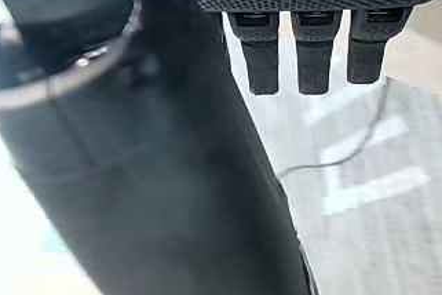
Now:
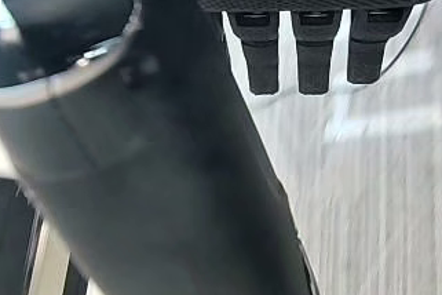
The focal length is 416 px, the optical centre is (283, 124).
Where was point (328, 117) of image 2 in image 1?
[324, 191]
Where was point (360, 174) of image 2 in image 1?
[364, 243]
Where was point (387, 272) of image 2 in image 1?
out of view
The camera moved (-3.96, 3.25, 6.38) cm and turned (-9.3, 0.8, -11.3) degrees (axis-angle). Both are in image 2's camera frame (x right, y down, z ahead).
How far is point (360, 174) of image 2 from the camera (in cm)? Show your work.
In image 1: (364, 243)
Lens distortion: small
Corrected for the turn = (364, 243) rotated by (9.3, -0.8, 11.3) degrees = (338, 185)
Parallax in x = 338 − 360 = -22 px
Pixels from centre = 338 − 283 = 55 px
Depth = (focal length × move right − pixels from centre × move ahead) / parallax = (416 × (-3.96) − 55 × 6.38) / (-22) = (-1647.36 − 350.9) / (-22) = -1998.26 / (-22) = 90.8 cm
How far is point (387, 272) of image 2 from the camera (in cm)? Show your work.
In image 1: out of view, so can't triangulate
Estimated depth ≈ 80.9 cm
